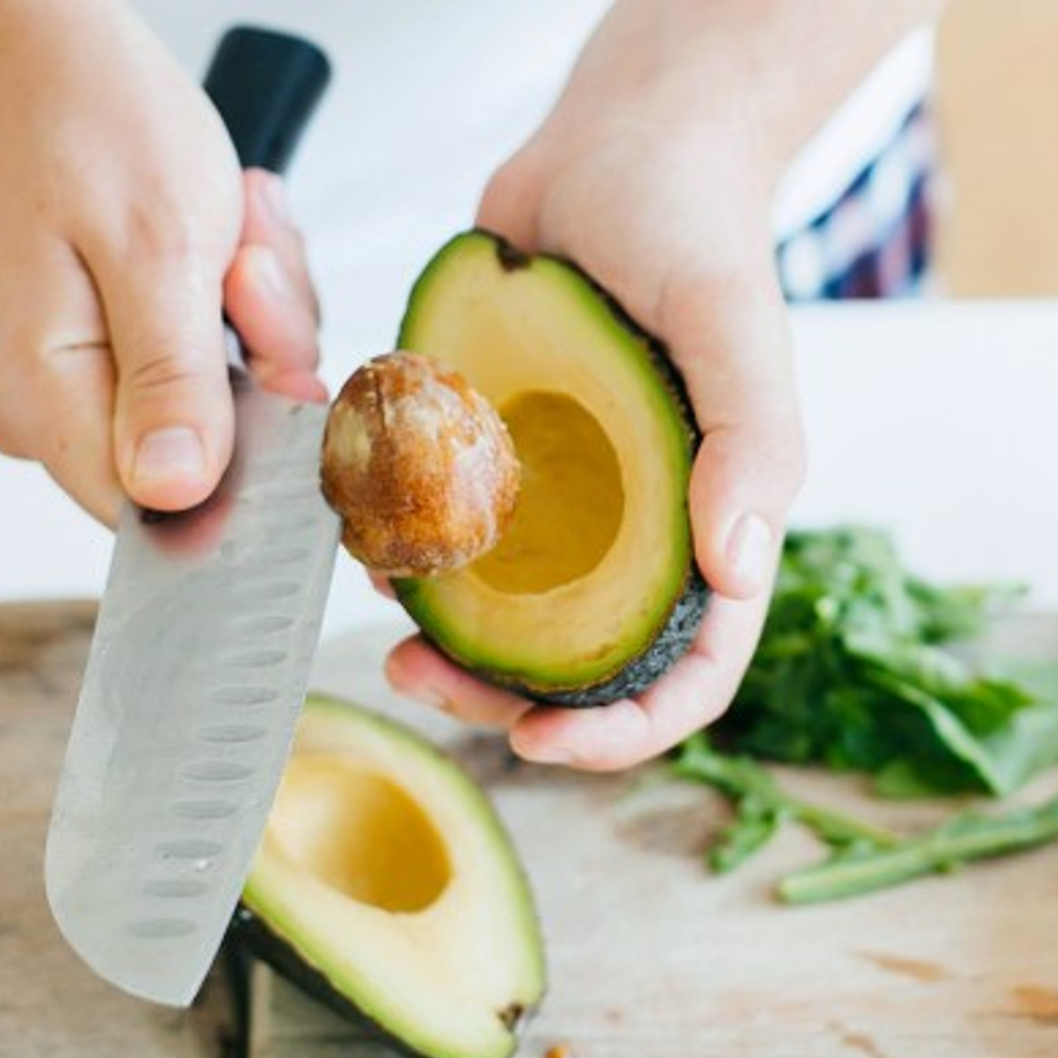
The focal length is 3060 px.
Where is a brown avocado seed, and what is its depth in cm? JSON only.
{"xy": [415, 467], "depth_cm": 70.4}
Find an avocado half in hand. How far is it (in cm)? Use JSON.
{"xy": [573, 489], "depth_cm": 79.4}
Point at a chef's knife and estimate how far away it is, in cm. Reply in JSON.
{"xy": [200, 650], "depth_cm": 72.4}
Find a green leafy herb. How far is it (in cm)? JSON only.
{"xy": [895, 718], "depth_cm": 89.4}
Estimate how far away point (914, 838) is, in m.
0.871
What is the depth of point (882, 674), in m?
0.889
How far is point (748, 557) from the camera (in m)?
0.714
